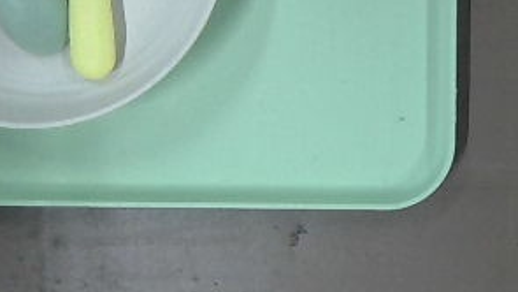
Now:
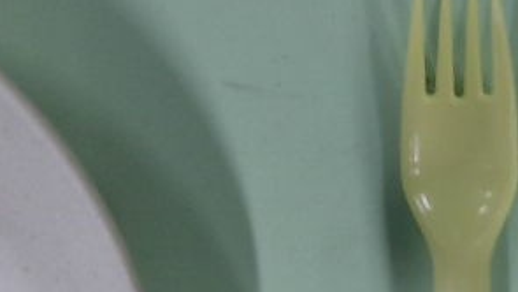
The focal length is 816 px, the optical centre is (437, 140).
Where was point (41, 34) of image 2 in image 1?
out of view
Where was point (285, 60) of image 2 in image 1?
out of view
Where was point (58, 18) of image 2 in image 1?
out of view
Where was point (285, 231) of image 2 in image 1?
out of view
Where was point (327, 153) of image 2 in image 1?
out of view
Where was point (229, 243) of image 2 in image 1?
out of view
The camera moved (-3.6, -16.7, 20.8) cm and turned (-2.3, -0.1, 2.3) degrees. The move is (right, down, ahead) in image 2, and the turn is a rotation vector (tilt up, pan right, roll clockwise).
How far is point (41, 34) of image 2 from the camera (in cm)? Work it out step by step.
Match in image 1: out of view, so can't triangulate
Depth ~ 17.7 cm
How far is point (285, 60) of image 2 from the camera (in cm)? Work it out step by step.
Match in image 1: out of view, so can't triangulate
Depth ~ 17.9 cm
